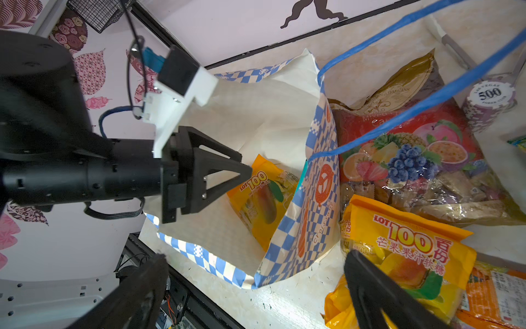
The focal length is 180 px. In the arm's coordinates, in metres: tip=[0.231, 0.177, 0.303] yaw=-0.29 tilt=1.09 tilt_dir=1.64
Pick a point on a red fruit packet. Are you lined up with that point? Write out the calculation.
Red fruit packet: at (412, 159)
Spot straight below the gripper: (350, 264)
Error right in the image ≈ 0.122 m
Error up in the image ≈ 0.122 m
Image right, in the arm's axes = (cos(yaw), sin(yaw)) = (cos(-0.29), sin(-0.29)) = (0.958, -0.286)
Image up, in the arm's axes = (-sin(yaw), cos(yaw)) = (0.286, 0.958)
Move = error right × image right + error up × image up = 0.122 × (0.958, -0.286) + 0.122 × (0.286, 0.958) = (0.152, 0.082) m
Target = tip + move = (0.231, 0.177) + (0.152, 0.082) = (0.383, 0.259) m
Distance to move = √(0.152² + 0.082²) = 0.173 m
Lined up (within 0.02 m)? 0.173 ≥ 0.02, so no
